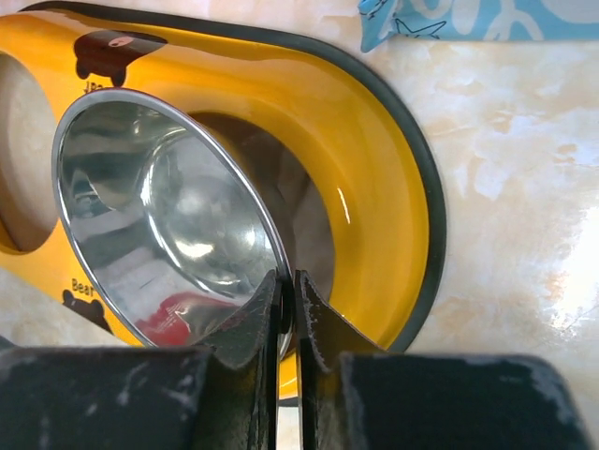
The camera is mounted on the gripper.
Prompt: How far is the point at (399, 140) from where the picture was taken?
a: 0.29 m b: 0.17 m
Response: b

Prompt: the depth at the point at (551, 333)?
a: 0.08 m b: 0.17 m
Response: b

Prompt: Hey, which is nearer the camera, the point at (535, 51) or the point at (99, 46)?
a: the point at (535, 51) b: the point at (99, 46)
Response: a

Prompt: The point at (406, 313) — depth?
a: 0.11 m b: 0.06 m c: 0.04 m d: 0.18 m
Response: d

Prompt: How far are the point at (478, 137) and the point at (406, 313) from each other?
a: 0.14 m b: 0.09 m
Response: b

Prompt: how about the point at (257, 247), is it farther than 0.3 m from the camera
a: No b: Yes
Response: a

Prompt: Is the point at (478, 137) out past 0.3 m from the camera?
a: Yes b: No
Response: b

